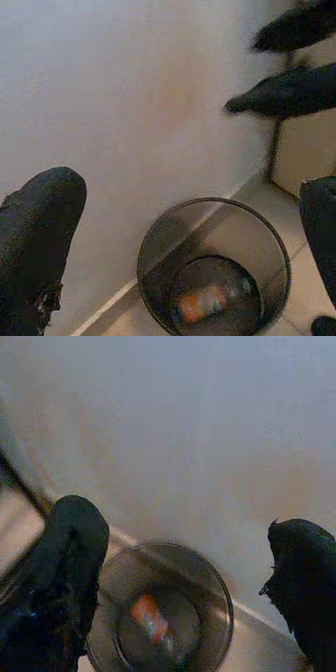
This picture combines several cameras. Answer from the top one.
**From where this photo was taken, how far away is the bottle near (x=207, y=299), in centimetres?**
76.2 cm.

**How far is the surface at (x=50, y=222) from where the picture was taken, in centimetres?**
7.9 cm.

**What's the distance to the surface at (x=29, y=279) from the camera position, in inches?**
2.7 in.

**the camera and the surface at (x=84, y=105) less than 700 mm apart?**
Yes.

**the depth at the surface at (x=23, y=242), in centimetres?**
6.6 cm.

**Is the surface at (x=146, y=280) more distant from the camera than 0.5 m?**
Yes.

